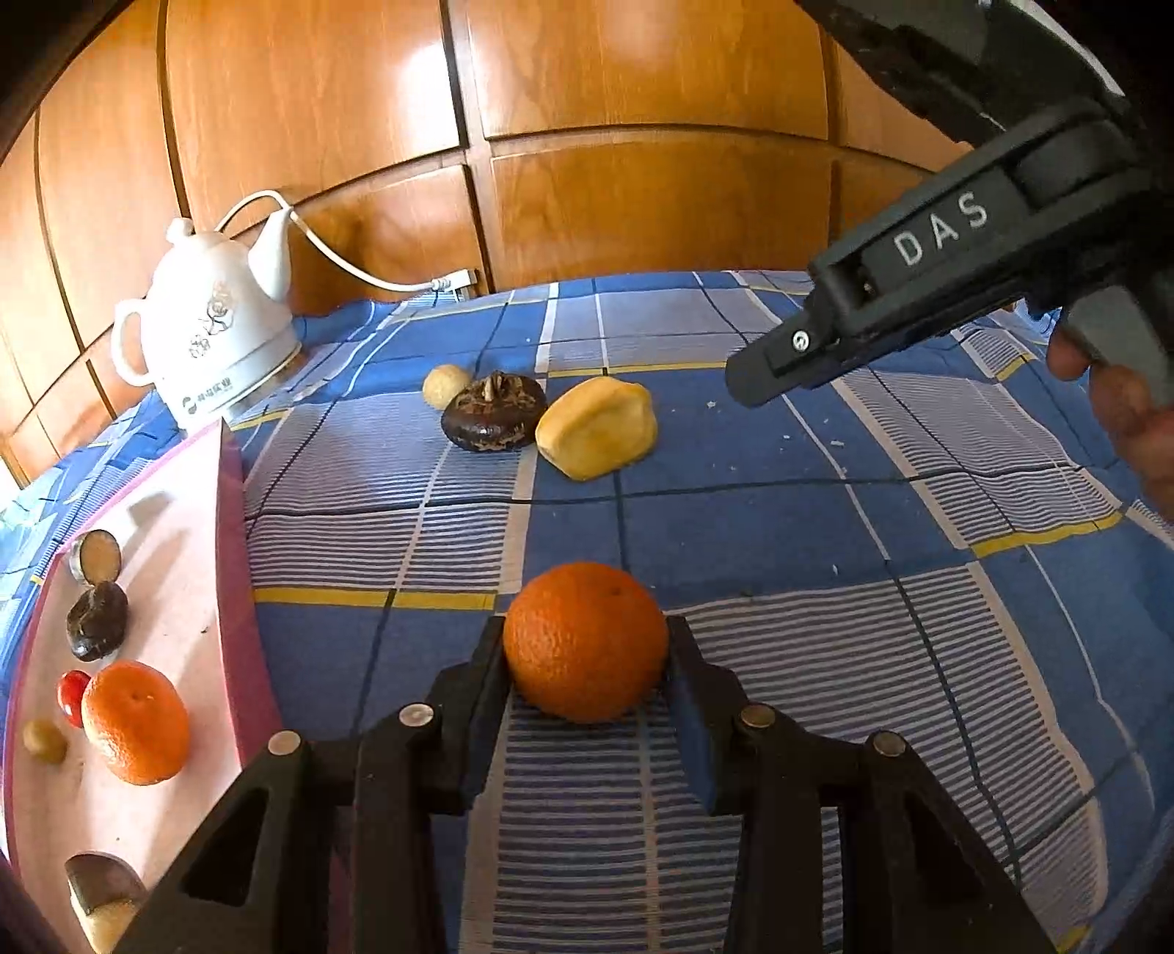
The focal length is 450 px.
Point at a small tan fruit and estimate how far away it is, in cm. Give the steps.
Location: (445, 384)
Endpoints: (424, 401), (462, 368)
Apparent span = sqrt((462 - 424)^2 + (401 - 368)^2) = 50 px
Real span ≈ 2.6 cm
Depth = focal length * real span / apparent span = 450 * 2.6 / 50 = 23.4 cm
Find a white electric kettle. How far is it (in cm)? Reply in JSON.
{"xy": [217, 327], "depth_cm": 24.3}
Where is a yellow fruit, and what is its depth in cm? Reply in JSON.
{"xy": [596, 437], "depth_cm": 17.7}
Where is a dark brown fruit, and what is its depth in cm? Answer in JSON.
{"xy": [494, 421], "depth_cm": 18.6}
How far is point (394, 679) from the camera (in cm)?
11.6
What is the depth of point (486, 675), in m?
0.089
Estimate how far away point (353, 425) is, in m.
0.230
